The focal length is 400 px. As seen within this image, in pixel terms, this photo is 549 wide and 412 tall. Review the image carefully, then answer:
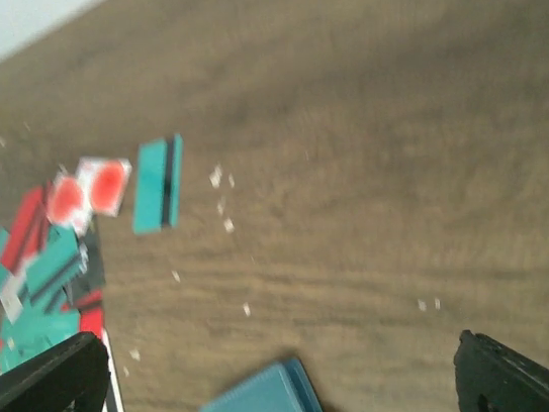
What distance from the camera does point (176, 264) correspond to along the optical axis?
1.070 ft

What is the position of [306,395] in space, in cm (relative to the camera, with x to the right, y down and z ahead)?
(1.9, 11.4, 23.4)

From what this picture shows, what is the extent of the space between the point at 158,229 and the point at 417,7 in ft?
0.873

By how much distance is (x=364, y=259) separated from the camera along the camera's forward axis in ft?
0.804

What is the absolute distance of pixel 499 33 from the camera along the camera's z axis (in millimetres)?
238

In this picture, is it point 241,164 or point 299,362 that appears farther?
point 241,164

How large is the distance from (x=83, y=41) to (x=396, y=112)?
43.6 centimetres

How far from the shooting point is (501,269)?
20.6cm

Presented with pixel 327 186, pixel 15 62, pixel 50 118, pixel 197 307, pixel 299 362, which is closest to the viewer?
pixel 299 362

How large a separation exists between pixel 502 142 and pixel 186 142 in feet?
0.819

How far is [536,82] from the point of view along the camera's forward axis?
220 mm

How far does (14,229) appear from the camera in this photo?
0.476m

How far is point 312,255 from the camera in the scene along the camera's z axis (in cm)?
26.4

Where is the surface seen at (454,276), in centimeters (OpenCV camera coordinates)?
(10.0, 3.9, 21.6)

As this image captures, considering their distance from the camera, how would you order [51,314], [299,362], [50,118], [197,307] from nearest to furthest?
[299,362] < [197,307] < [51,314] < [50,118]

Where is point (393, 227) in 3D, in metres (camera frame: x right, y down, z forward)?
(0.073, 0.013, 0.241)

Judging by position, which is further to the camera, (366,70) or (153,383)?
(153,383)

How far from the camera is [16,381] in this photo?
0.219 ft

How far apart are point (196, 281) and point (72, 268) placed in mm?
166

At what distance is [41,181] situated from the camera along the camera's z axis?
473 mm

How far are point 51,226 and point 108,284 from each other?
0.129 metres

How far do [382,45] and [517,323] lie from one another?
196 millimetres

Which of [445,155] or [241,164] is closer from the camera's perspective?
[445,155]
